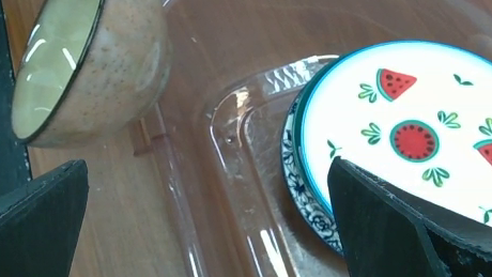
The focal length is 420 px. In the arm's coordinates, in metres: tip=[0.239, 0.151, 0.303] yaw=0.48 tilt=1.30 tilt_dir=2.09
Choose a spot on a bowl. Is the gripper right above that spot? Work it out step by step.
Bowl: pixel (96, 60)
Where the gripper would land: (242, 256)
Gap right in the image ≈ -0.055 m
Gap up in the image ≈ 0.063 m
Image right, in the arm's axes = (cos(yaw), sin(yaw)) = (cos(0.48), sin(0.48)) = (0.887, 0.462)
Image up, in the arm's axes = (-sin(yaw), cos(yaw)) = (-0.462, 0.887)
Move = gap right × image right + gap up × image up = -0.055 × (0.887, 0.462) + 0.063 × (-0.462, 0.887) = (-0.078, 0.030) m
Target = tip + move = (0.239, 0.151) + (-0.078, 0.030) = (0.161, 0.181) m
Distance to move = √((-0.078)² + 0.030²) = 0.084 m
Lined up (within 0.02 m)? 0.084 ≥ 0.02, so no
